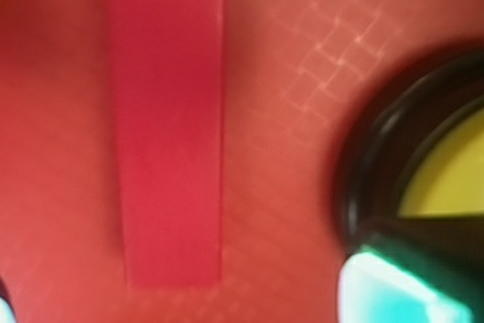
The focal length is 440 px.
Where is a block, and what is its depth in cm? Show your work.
Pixel: (167, 127)
Edges: (114, 126), (222, 126)
Span in the image = 222 − 114 = 108 px
True span ≈ 2.7 cm
Depth = focal length × true span / span in the image = 440 × 2.7 / 108 = 11.0 cm
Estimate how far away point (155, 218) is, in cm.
12.0
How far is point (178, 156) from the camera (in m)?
0.12
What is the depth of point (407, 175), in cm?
10.8
